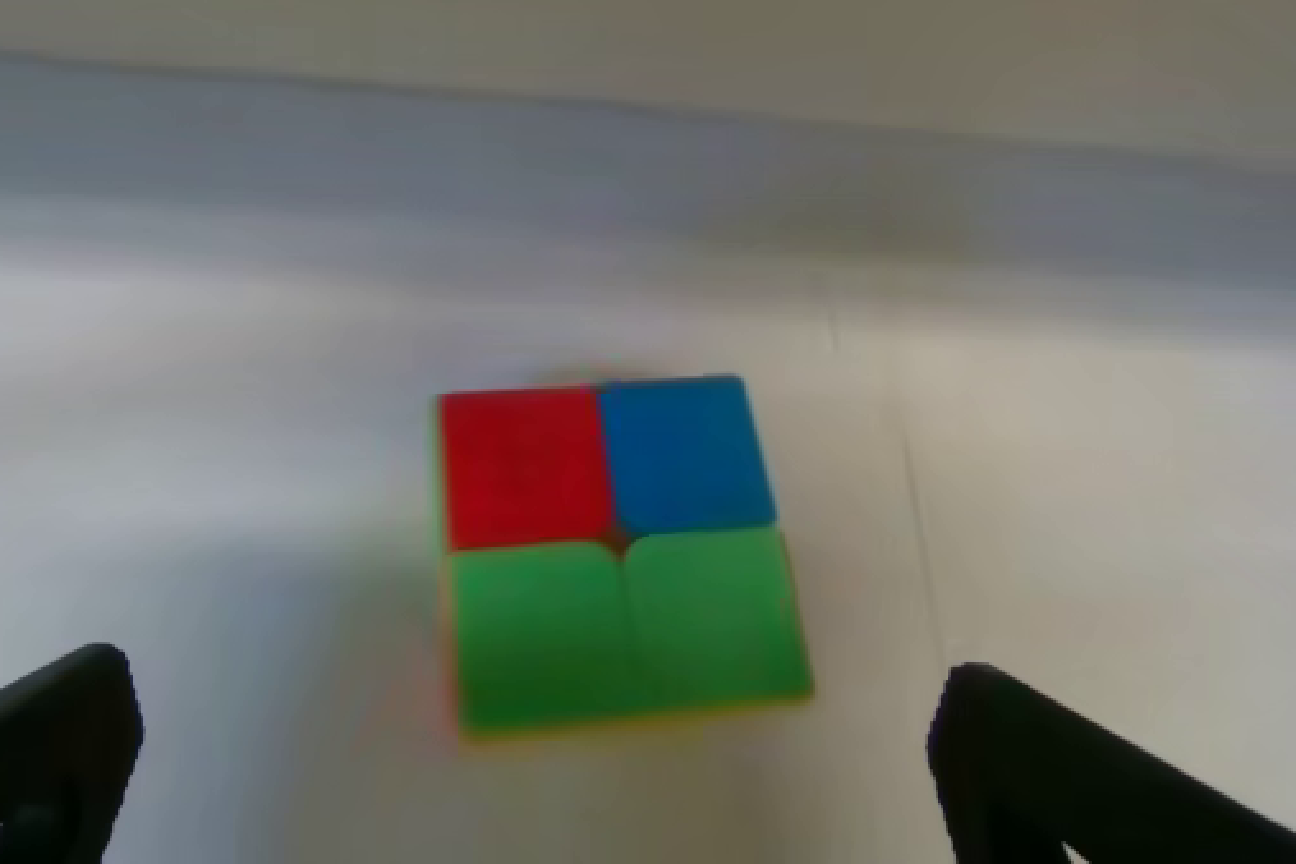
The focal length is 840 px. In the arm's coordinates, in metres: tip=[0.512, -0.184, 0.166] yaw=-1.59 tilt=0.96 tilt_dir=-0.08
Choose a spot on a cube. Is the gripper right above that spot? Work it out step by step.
Cube: at (617, 553)
Spot straight below the gripper: (523, 693)
Gap right in the picture ~ 0.014 m
Gap up in the picture ~ 0.020 m
Picture right, in the arm's axes = (cos(yaw), sin(yaw)) = (cos(-1.59), sin(-1.59)) = (-0.019, -1.000)
Picture up, in the arm's axes = (-sin(yaw), cos(yaw)) = (1.000, -0.019)
Move = gap right * picture right + gap up * picture up = 0.014 * (-0.019, -1.000) + 0.020 * (1.000, -0.019) = (0.020, -0.014) m
Target = tip + move = (0.512, -0.184) + (0.020, -0.014) = (0.532, -0.198) m
Distance to move = sqrt(0.020**2 + (-0.014)**2) = 0.024 m
Lined up (within 0.02 m)? 0.024 >= 0.02, so no
